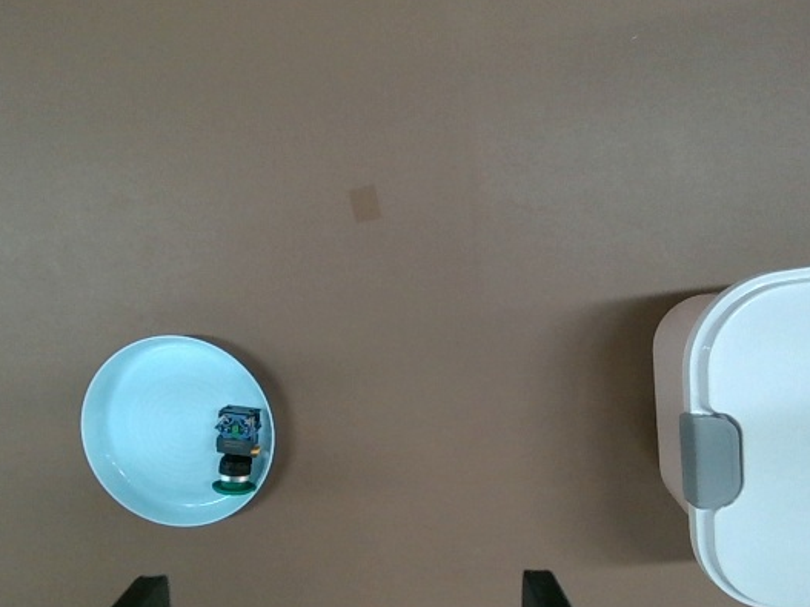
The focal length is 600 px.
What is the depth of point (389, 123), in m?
0.52
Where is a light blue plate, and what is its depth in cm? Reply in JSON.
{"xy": [156, 397], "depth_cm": 56.8}
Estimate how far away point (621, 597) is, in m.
0.57
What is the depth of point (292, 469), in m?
0.57
